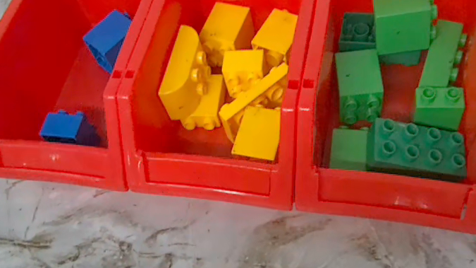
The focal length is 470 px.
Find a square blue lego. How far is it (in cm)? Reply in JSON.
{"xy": [105, 40], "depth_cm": 40.3}
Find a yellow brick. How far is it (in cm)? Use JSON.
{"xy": [185, 84], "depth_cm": 34.8}
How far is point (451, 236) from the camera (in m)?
0.32
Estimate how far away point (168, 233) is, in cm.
34.9
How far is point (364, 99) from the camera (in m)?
0.34
